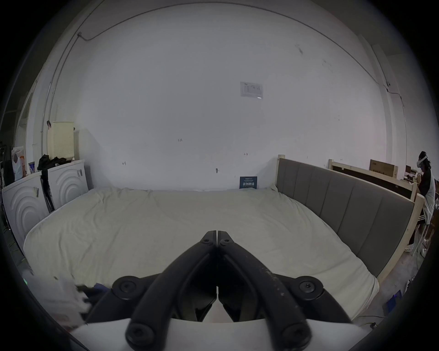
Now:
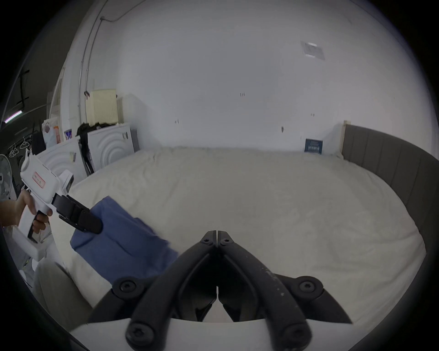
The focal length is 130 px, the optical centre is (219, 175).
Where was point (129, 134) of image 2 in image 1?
[83, 171]
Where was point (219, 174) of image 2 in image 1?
[151, 222]
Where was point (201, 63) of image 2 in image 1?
[147, 107]
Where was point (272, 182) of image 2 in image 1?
[190, 229]
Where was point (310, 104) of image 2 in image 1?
[243, 144]
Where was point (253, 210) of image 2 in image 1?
[168, 255]
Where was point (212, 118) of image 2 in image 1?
[153, 162]
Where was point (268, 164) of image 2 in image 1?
[195, 209]
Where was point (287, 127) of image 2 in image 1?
[221, 168]
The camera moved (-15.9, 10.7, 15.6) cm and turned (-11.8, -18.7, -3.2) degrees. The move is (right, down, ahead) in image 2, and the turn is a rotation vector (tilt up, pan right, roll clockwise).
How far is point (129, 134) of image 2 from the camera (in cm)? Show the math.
Same point in image 1: (83, 171)
Lens distortion: too large to triangulate
Depth ≈ 121.0 cm
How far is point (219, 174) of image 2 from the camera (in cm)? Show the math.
Same point in image 1: (151, 222)
Lens distortion: too large to triangulate
Depth ≈ 59.2 cm
